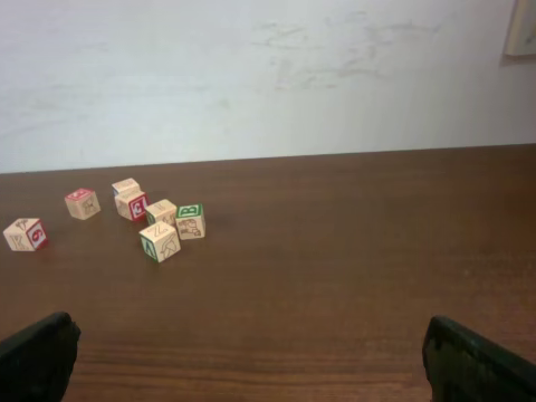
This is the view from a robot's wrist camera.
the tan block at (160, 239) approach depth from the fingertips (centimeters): 26.5
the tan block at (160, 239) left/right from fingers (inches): 3.8 left
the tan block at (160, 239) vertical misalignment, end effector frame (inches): 5.1 down
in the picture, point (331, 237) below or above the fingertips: above
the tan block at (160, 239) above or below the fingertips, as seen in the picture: above
